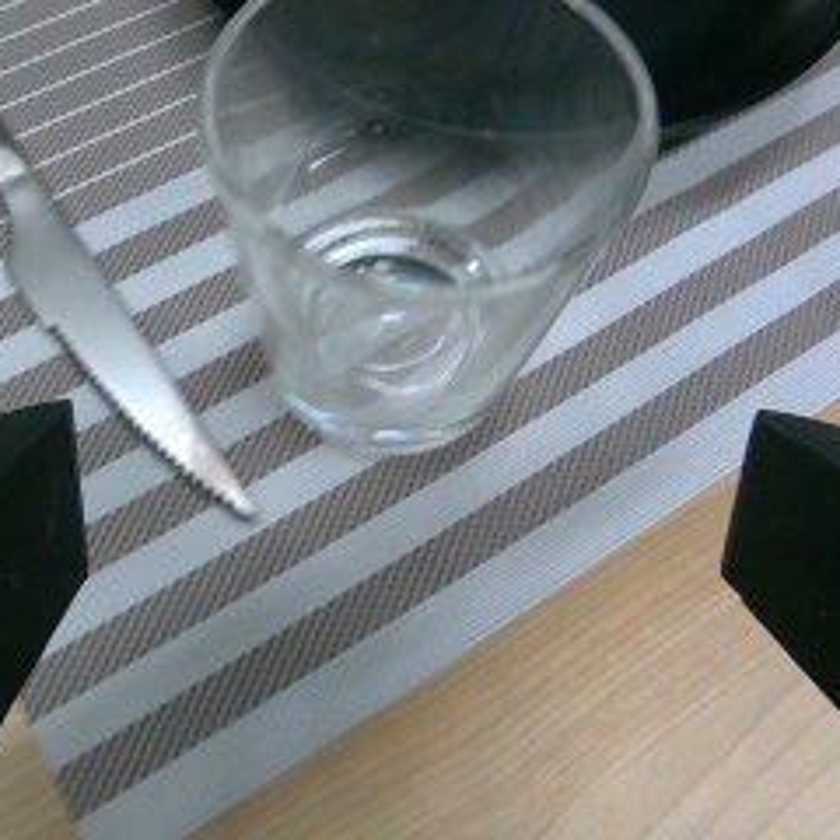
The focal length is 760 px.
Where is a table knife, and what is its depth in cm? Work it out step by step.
Position in the image: (68, 295)
Opposite edges: (17, 287), (82, 245)
Apparent size = √((82 - 17)² + (287 - 245)²) = 77 px
Physical size ≈ 2.0 cm
Depth = focal length · physical size / apparent size = 760 · 2.0 / 77 = 19.7 cm
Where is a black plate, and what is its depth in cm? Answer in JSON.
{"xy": [729, 47], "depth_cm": 21.6}
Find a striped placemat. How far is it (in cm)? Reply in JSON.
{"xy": [575, 400], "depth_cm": 19.4}
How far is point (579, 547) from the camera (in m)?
0.181
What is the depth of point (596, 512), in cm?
18.4
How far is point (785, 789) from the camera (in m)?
0.164
